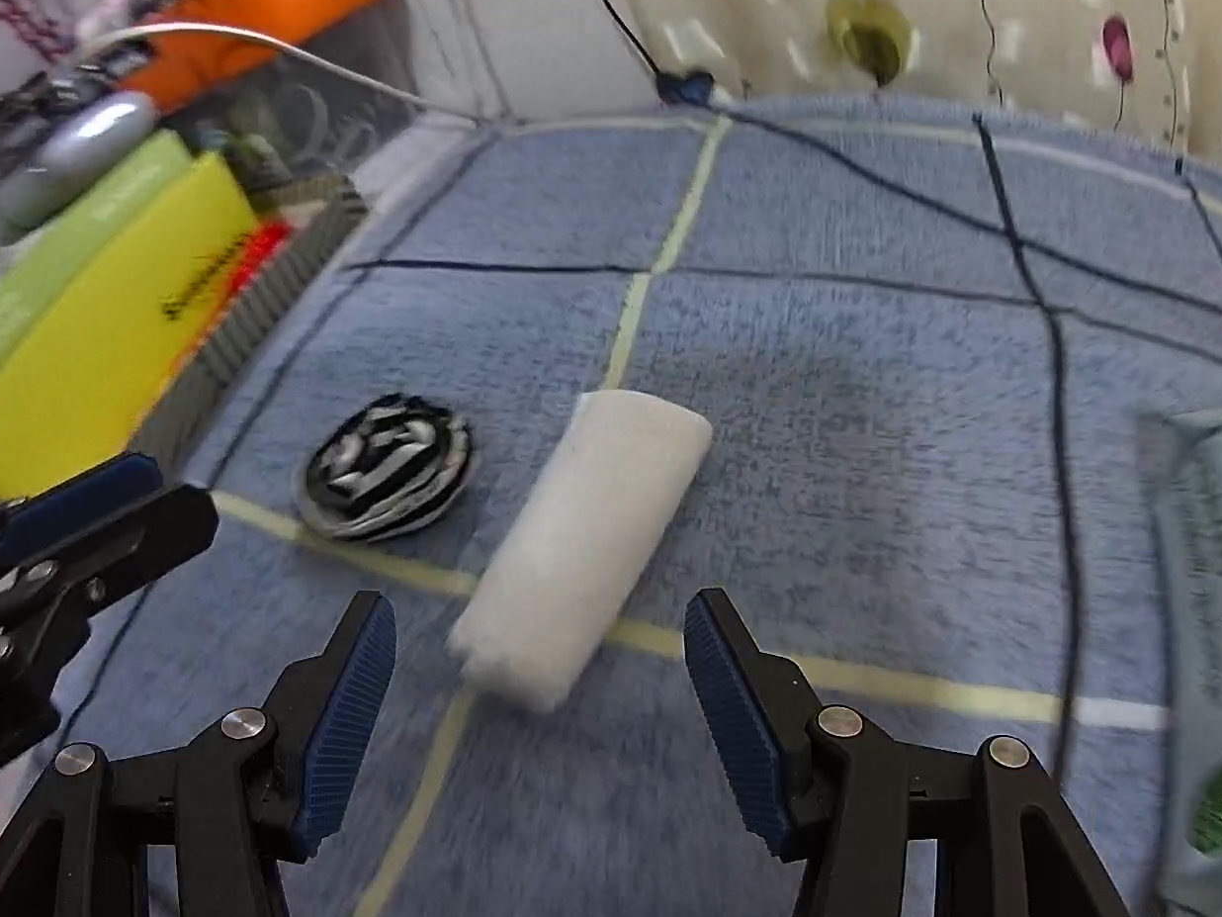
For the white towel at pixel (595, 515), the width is 3.9 cm.
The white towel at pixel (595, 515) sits 17.1 cm from the camera.
